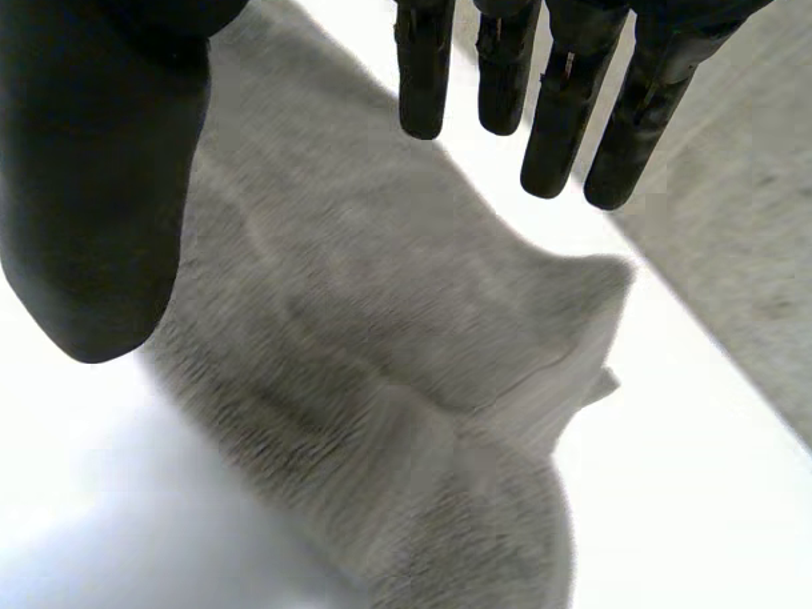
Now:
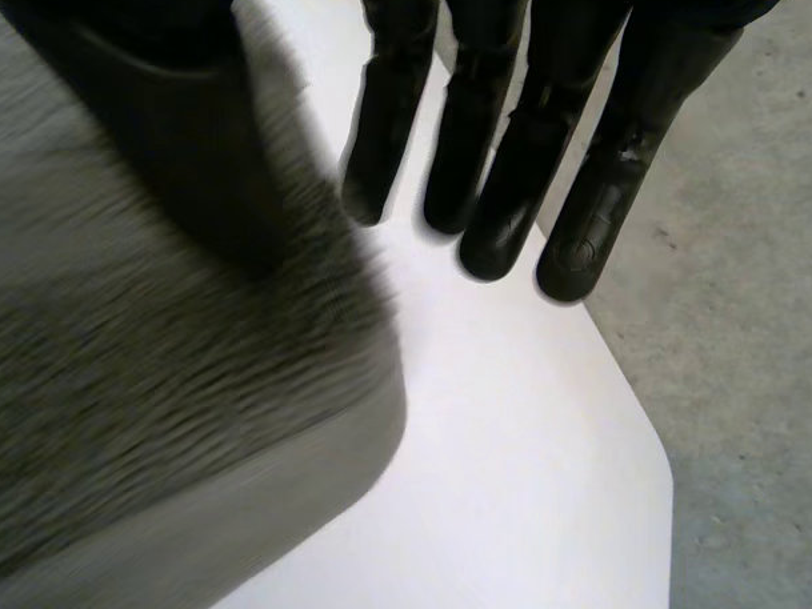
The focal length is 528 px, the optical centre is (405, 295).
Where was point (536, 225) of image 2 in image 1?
[805, 447]
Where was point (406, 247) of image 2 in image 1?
[712, 535]
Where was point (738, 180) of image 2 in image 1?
out of view
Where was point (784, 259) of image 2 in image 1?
out of view
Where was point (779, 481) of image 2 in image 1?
out of view
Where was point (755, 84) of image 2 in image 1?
out of view
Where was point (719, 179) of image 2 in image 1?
out of view
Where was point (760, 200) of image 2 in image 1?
out of view
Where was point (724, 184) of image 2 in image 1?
out of view
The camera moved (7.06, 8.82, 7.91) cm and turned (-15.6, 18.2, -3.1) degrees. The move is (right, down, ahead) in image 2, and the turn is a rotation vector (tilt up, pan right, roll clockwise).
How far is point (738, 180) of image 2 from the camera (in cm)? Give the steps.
In image 1: out of view, so can't triangulate
Estimated depth: about 50.2 cm
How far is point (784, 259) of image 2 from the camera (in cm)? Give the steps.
In image 1: out of view, so can't triangulate
Estimated depth: about 50.0 cm
